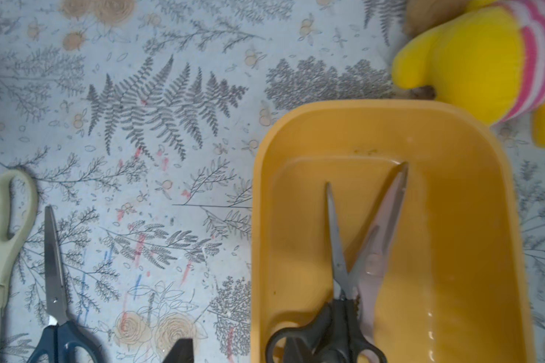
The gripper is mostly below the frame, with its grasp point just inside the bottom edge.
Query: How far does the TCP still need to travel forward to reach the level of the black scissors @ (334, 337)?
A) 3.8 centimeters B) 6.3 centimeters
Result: B
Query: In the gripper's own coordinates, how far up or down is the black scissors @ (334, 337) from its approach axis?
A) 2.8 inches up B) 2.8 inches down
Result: B
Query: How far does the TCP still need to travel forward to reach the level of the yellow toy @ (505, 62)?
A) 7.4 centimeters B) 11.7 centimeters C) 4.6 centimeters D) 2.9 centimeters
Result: B
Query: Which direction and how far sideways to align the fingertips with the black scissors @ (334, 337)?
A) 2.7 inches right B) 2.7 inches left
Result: A
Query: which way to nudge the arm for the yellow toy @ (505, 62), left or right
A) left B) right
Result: B
